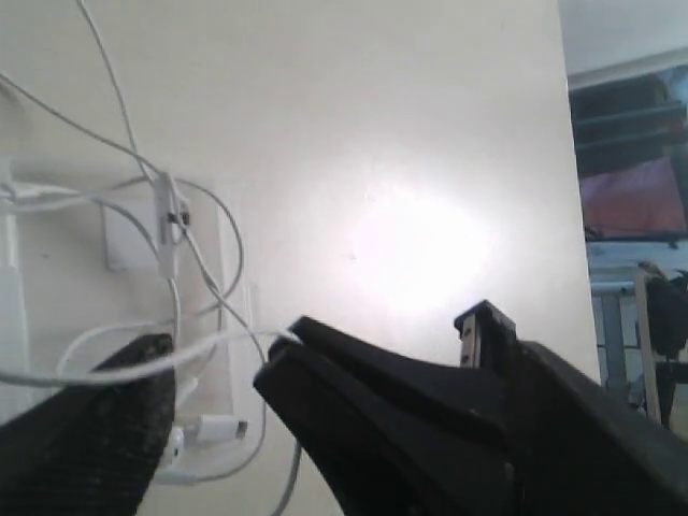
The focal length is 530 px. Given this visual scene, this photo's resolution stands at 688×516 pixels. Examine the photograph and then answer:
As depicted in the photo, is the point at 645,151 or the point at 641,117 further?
the point at 645,151

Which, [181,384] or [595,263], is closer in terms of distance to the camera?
[181,384]

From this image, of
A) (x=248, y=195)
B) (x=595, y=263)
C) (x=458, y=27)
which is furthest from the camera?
(x=595, y=263)

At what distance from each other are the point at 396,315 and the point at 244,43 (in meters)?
0.20

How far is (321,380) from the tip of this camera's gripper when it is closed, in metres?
0.01

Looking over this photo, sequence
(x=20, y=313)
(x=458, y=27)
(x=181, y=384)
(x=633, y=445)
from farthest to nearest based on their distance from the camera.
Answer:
(x=458, y=27) → (x=181, y=384) → (x=20, y=313) → (x=633, y=445)

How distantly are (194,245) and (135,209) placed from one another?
0.03 metres

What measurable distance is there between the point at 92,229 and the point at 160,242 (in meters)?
0.02

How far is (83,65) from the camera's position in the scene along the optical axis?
7.41 inches

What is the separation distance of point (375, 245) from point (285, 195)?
0.297 feet

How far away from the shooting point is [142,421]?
101 millimetres

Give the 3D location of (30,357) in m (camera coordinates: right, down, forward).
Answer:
(-0.095, 0.038, 0.163)

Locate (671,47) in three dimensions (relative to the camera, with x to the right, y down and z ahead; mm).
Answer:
(764, -433, 1240)

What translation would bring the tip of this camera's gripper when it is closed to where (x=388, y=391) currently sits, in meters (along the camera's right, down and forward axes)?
(0.010, 0.008, 0.014)

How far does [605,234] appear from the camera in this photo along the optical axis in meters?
2.57

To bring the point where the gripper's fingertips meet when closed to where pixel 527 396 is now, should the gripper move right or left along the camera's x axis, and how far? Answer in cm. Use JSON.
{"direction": "right", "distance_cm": 3.6}

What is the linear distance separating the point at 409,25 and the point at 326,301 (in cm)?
24.3

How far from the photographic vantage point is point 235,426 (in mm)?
228

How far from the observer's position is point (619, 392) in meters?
2.05

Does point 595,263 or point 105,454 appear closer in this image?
point 105,454

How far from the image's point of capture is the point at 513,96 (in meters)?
0.64

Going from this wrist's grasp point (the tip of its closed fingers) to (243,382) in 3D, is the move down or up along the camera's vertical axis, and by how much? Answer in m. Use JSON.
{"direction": "down", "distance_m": 0.034}

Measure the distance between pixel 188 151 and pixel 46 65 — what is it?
60 mm

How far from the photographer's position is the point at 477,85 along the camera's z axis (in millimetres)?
537

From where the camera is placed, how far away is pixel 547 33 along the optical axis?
0.83m

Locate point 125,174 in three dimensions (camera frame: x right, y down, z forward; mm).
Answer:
(-80, -22, 197)

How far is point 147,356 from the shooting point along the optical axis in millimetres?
103
